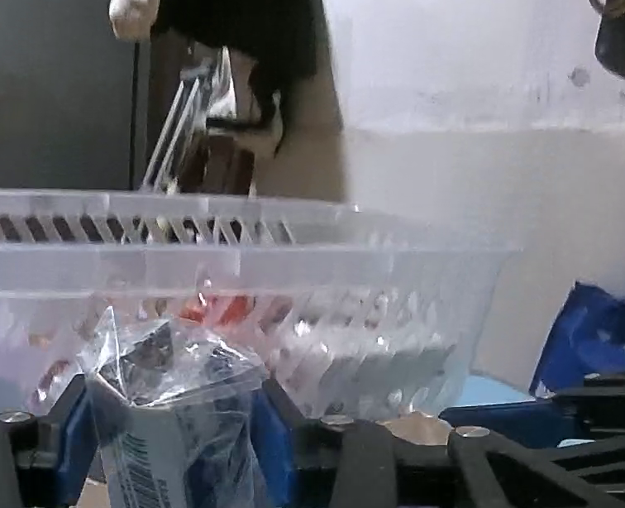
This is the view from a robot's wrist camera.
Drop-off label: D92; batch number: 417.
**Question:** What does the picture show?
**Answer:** A gripper holds a clear plastic-wrapped package with a barcode in front of a translucent plastic basket, with a pale wall behind.

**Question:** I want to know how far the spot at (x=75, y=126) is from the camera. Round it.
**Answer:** 99 inches

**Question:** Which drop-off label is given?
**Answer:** D92

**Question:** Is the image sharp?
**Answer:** No, the picture is somewhat grainy and soft, especially in the background.

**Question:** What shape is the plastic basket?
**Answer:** It is roughly rectangular with slanted sides and an open top.

